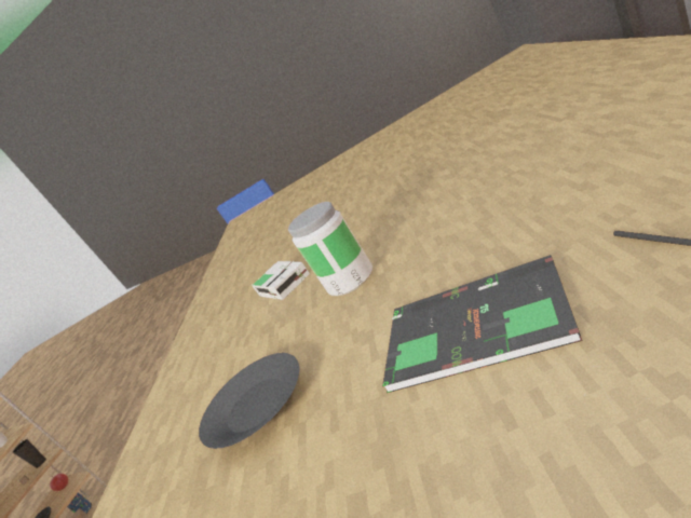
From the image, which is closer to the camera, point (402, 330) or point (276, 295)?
point (402, 330)

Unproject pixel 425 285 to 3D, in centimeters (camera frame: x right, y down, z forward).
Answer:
(10.9, 3.6, 63.9)

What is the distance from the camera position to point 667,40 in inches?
35.63

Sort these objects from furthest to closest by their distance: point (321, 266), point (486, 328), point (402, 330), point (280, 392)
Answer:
point (321, 266)
point (280, 392)
point (402, 330)
point (486, 328)

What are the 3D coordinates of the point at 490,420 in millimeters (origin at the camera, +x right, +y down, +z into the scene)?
(125, 139, 405)

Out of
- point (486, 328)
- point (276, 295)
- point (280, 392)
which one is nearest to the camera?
point (486, 328)

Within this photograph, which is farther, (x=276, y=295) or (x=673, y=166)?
(x=276, y=295)

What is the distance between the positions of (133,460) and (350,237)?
44.6 cm

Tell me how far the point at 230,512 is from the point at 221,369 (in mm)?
297

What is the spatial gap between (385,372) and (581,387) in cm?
19.8

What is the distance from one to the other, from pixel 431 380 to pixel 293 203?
1.004 metres

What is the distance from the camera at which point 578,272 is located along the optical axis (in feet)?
1.641

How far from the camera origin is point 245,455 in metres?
0.541

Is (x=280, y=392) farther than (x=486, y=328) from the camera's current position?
Yes

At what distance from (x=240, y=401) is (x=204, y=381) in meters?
0.142

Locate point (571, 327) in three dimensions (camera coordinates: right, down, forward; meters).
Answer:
(0.206, 0.062, 0.428)

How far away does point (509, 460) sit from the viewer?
36.6 cm

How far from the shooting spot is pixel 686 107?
0.663 meters

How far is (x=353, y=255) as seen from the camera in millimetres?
720

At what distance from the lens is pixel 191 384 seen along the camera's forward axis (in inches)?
30.17

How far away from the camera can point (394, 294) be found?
0.663m

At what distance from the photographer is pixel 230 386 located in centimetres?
66.0

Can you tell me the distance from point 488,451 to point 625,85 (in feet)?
2.467
